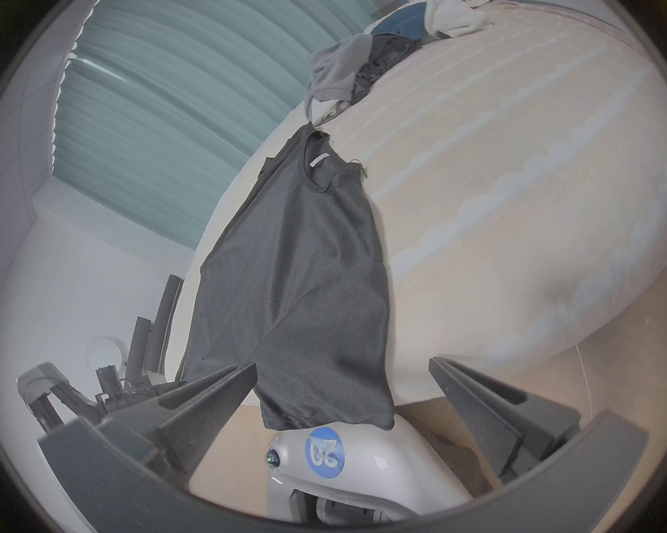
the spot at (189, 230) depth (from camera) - 2055 millimetres.
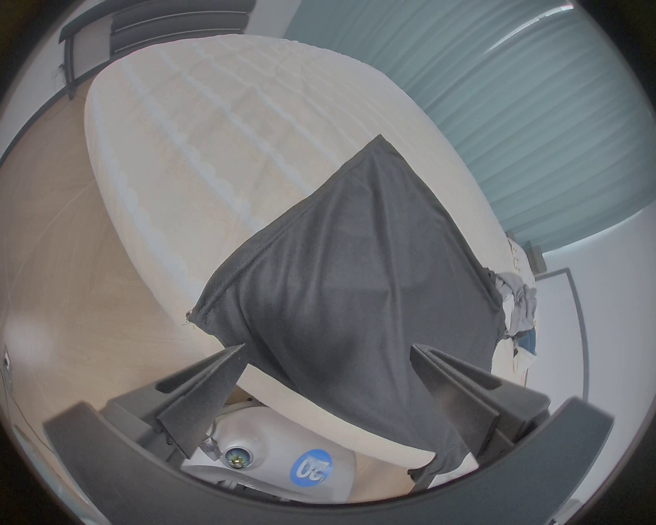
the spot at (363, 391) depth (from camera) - 151 millimetres.
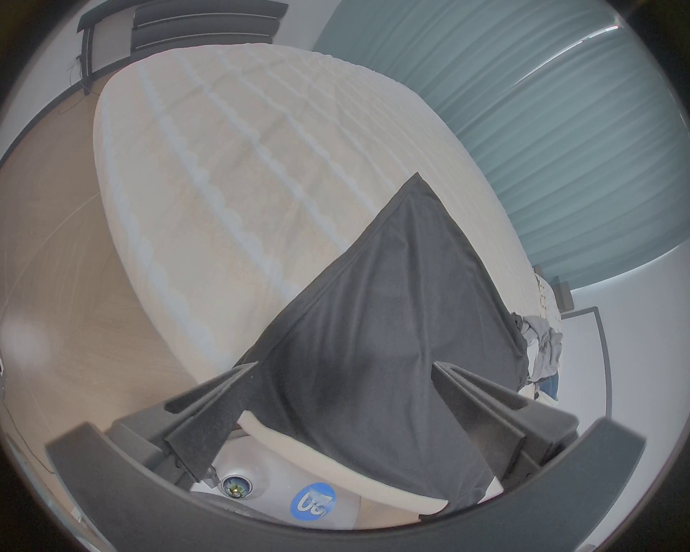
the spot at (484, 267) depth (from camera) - 357 millimetres.
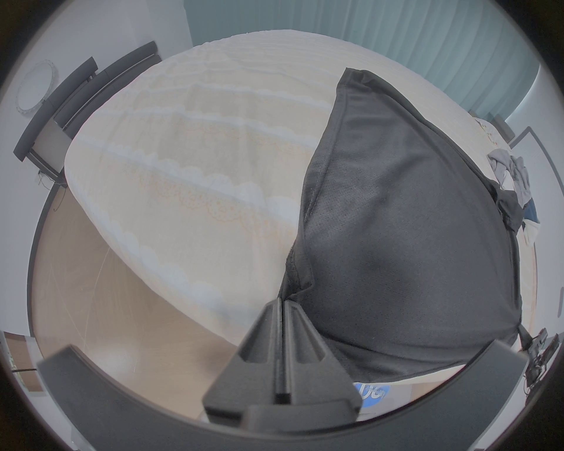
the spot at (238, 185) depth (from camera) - 114 millimetres.
